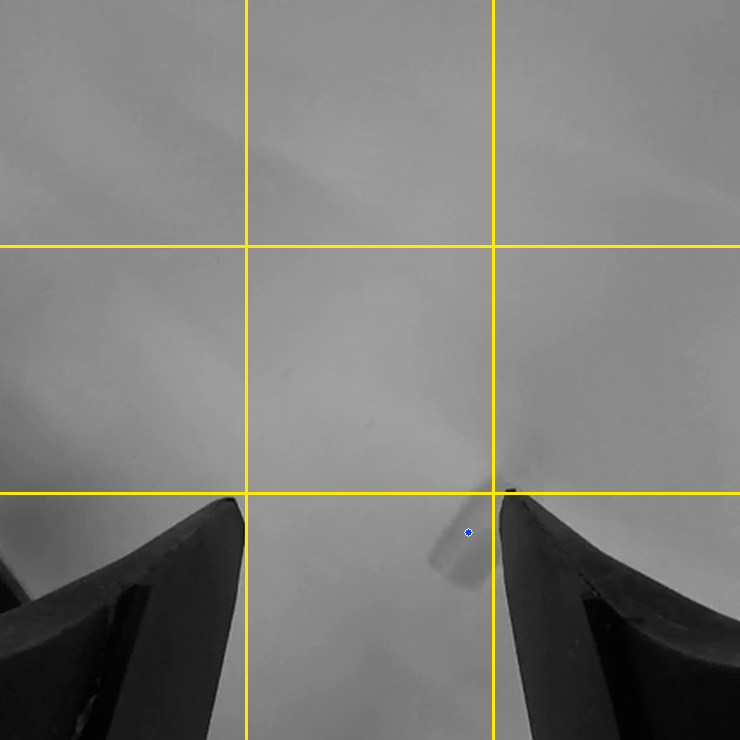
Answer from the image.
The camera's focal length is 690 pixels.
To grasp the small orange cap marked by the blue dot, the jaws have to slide right.
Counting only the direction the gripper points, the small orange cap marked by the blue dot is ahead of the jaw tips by 5 cm.
